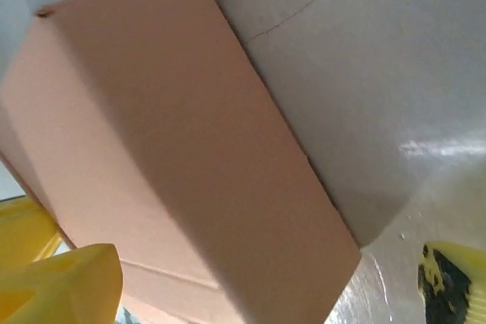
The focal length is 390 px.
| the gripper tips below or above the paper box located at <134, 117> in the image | Below. |
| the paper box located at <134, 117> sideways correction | Left: 3 cm. |
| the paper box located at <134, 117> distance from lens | 9 cm. |
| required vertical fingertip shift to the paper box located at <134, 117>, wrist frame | Up: 3 cm. |
